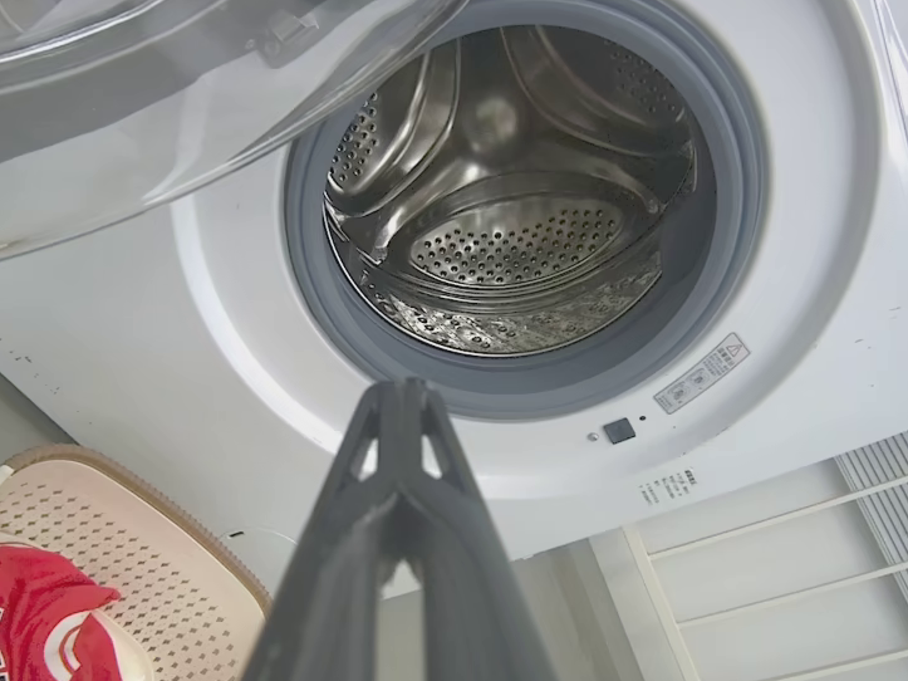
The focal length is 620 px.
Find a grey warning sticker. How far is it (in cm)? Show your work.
Pixel: (730, 353)
Endpoints: (662, 408), (742, 343)
Span in the image = √((742 − 662)² + (408 − 343)²) = 103 px
Real span ≈ 8.2 cm
Depth = focal length × real span ÷ span in the image = 620 × 8.2 ÷ 103 = 49.4 cm
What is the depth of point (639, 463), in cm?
55.1
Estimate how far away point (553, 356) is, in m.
0.550
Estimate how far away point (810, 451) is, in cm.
51.2
